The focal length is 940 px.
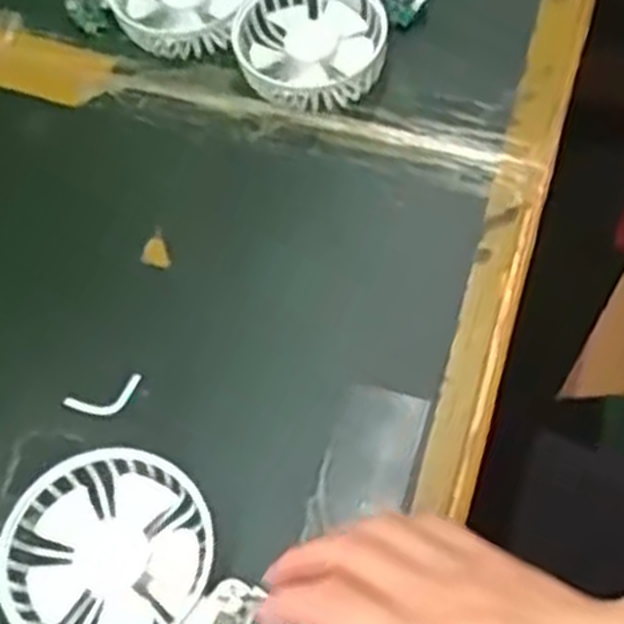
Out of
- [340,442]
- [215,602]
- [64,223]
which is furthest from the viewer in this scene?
[64,223]

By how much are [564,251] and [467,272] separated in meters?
0.849

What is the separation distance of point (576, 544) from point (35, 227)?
378 mm

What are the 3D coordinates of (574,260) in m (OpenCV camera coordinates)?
(0.371, -0.072, 1.301)

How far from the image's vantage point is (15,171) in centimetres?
55.5

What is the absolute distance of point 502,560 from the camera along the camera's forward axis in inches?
15.37

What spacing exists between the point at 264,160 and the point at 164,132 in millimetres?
62

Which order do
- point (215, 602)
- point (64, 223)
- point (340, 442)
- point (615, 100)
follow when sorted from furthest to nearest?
point (615, 100) > point (64, 223) > point (340, 442) > point (215, 602)

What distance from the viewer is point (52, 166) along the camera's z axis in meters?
0.556

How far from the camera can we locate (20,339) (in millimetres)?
517

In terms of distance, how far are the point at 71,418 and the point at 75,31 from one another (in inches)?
10.01

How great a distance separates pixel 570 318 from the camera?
1.317 m

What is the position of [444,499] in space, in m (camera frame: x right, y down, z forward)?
(0.063, 0.088, 0.444)

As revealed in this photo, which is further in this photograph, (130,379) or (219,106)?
(219,106)

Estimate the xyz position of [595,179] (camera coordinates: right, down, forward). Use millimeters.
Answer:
(402, -188, 1297)

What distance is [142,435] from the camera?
1.587 feet

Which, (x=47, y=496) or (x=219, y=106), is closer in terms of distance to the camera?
(x=47, y=496)

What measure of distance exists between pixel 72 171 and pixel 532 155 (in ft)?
0.861

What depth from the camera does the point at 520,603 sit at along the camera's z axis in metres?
0.362

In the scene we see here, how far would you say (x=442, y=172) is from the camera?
52.6 centimetres

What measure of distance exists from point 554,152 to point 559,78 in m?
0.053

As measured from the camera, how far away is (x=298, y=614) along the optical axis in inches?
14.67

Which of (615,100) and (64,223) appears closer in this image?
(64,223)
